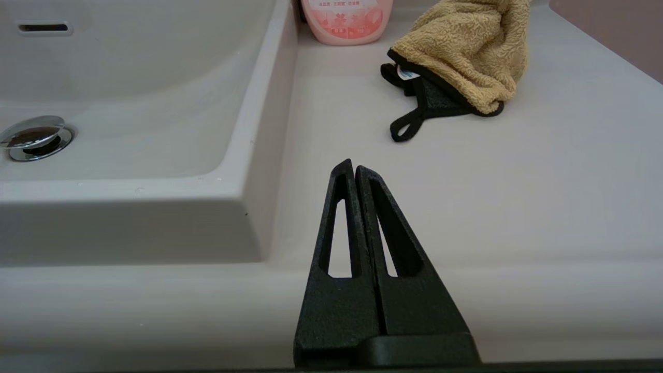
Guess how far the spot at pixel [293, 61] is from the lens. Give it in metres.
0.371 m
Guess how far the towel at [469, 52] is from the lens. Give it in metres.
0.296 m
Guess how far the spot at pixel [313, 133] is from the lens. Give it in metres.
0.300 m
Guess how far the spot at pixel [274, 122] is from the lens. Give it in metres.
0.262 m
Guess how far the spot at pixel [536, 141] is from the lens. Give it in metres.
0.285 m
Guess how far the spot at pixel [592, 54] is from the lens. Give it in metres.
0.390 m
